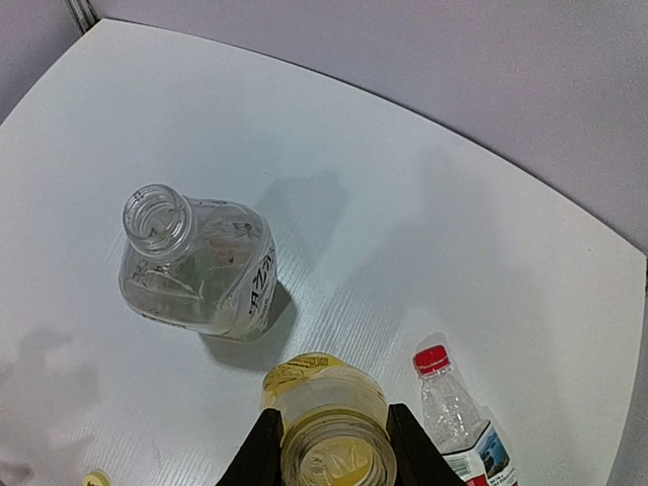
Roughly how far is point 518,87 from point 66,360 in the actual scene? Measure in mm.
604
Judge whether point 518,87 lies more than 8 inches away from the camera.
Yes
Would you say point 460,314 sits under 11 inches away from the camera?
No
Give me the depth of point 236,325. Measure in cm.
20.1
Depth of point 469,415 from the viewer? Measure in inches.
11.9
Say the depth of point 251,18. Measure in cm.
39.3
